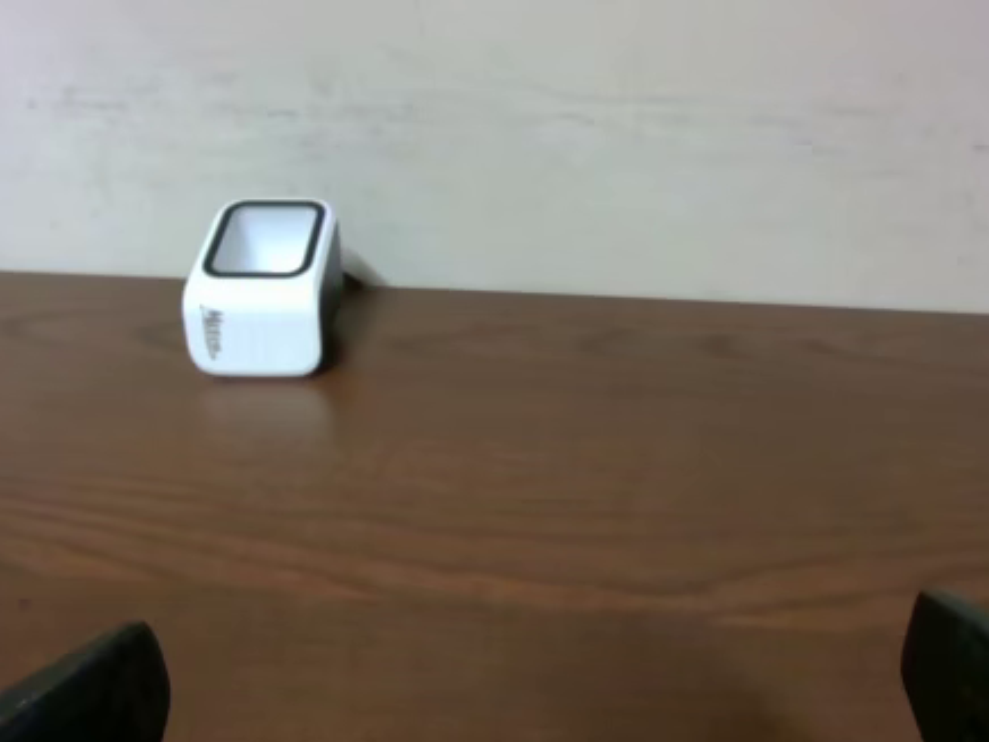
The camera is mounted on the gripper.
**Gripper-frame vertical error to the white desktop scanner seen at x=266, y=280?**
Down: 5.0 centimetres

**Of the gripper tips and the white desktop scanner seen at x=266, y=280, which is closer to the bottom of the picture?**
The gripper tips

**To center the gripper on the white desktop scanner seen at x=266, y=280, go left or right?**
Left

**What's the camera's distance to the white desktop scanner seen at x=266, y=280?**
46.7 centimetres

